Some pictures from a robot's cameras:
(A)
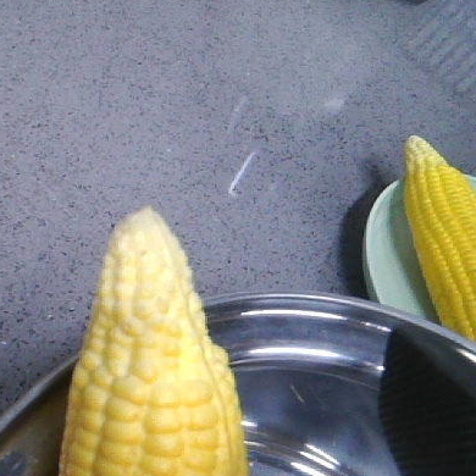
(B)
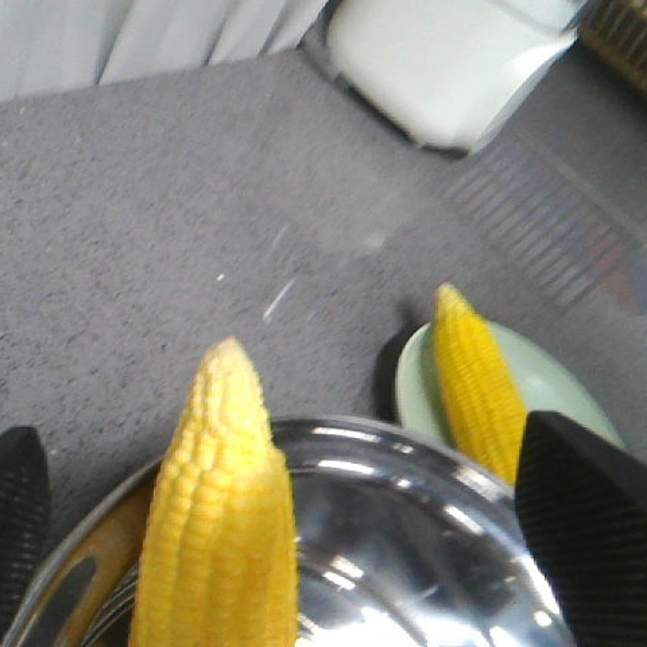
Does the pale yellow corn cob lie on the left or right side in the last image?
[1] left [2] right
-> 1
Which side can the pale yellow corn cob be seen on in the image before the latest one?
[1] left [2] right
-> 1
